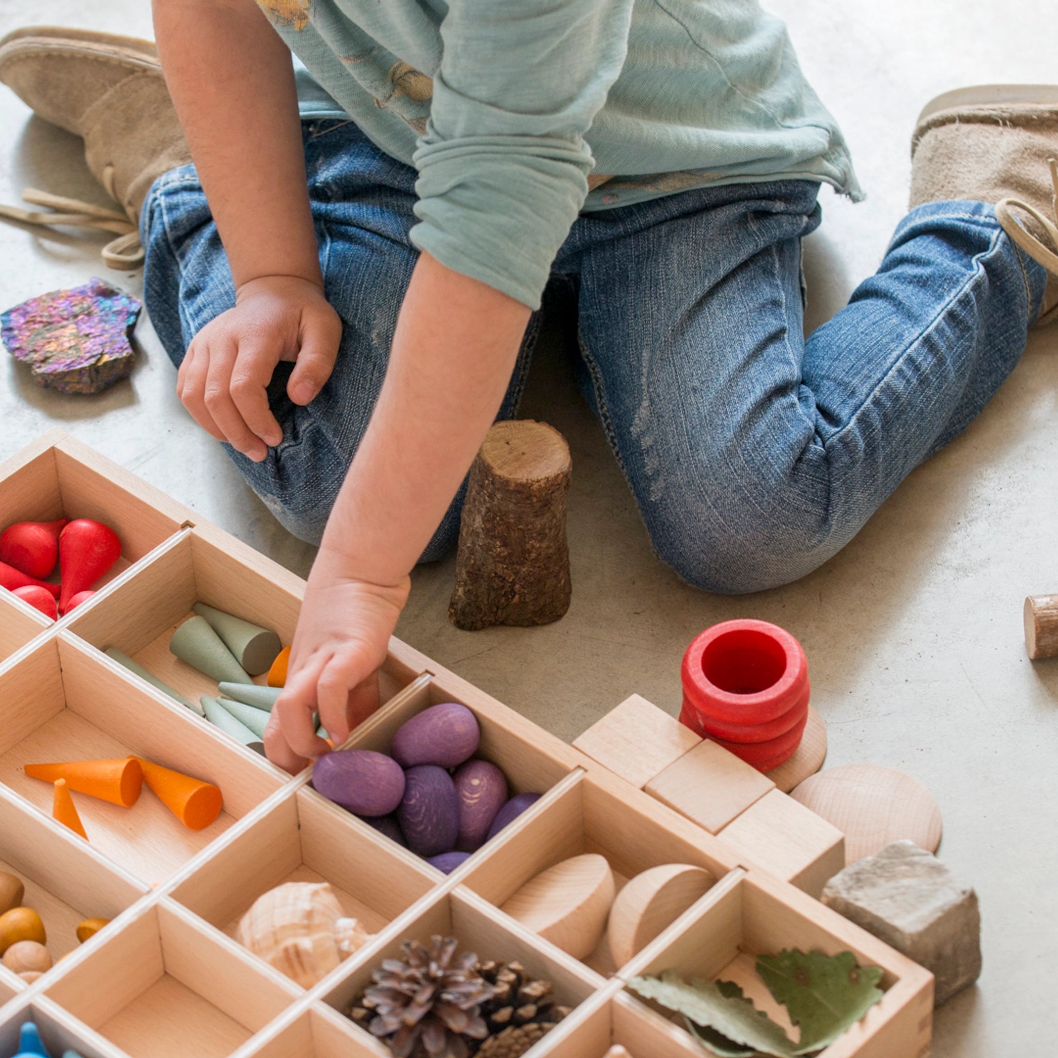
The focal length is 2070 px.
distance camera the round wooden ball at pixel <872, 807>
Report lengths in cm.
84.4
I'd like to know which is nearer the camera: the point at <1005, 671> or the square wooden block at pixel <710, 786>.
square wooden block at pixel <710, 786>
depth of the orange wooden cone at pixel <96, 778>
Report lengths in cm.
82.7
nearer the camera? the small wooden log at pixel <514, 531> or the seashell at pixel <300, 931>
seashell
